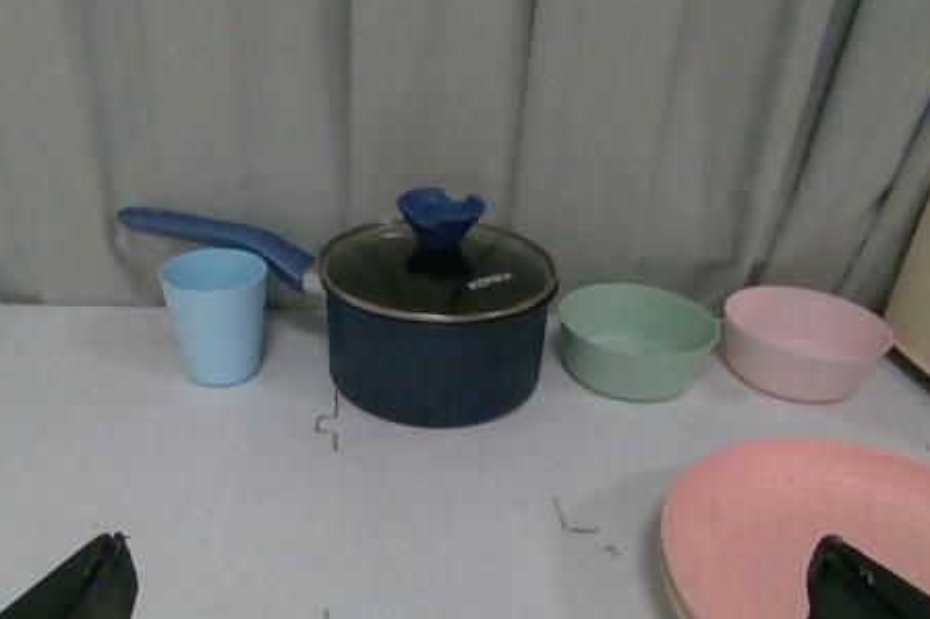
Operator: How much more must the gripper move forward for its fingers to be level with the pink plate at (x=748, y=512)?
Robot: Roughly 292mm.
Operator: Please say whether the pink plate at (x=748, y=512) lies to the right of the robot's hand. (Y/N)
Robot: Y.
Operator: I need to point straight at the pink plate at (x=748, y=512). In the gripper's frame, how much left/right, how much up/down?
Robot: Right by 206mm and down by 240mm.
